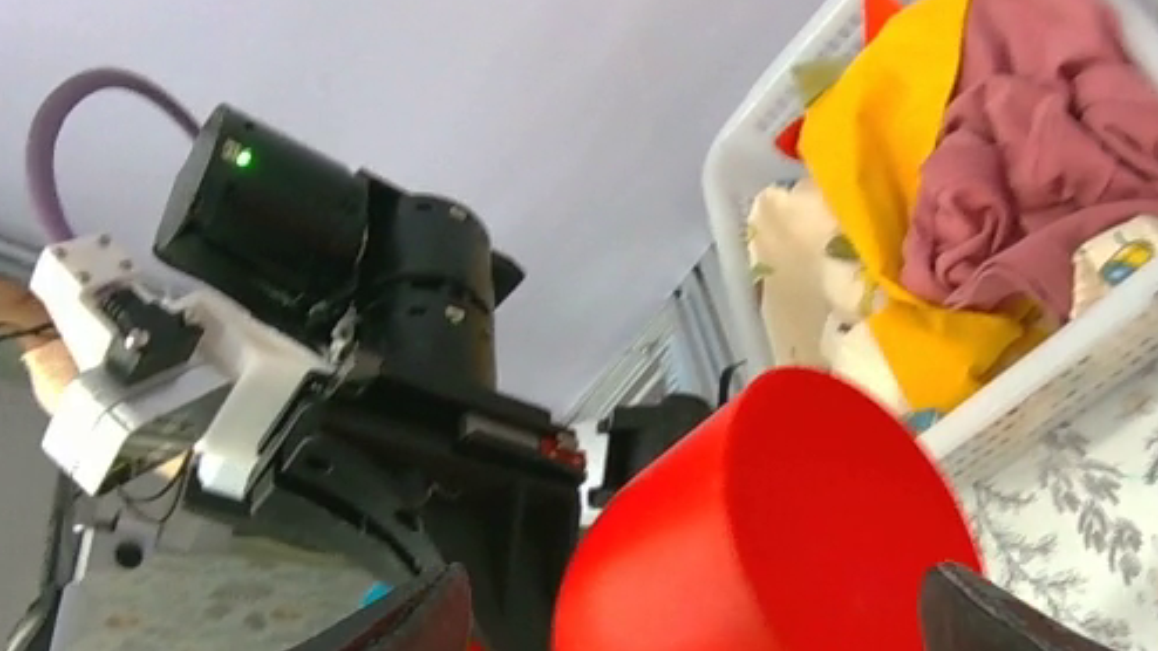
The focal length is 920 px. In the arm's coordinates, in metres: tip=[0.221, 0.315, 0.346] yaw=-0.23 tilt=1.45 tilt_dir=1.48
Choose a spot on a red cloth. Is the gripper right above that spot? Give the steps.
Red cloth: pixel (1063, 146)
Spot straight below the gripper: (807, 610)
Offset right in the image ≈ -0.010 m (as if seen from straight overhead; perspective puts the point's pixel right of the landing spot)
Offset up in the image ≈ 0.267 m
Image right, in the arm's axes = (cos(yaw), sin(yaw)) = (cos(-0.23), sin(-0.23)) = (0.974, -0.228)
Image up, in the arm's axes = (-sin(yaw), cos(yaw)) = (0.228, 0.974)
Move = offset right * image right + offset up * image up = -0.010 * (0.974, -0.228) + 0.267 * (0.228, 0.974) = (0.051, 0.262) m
New position = tip + move = (0.221, 0.315) + (0.051, 0.262) = (0.272, 0.577) m
Distance to move = sqrt(0.051^2 + 0.262^2) = 0.267 m
Lined up (within 0.02 m)? 0.267 >= 0.02, so no
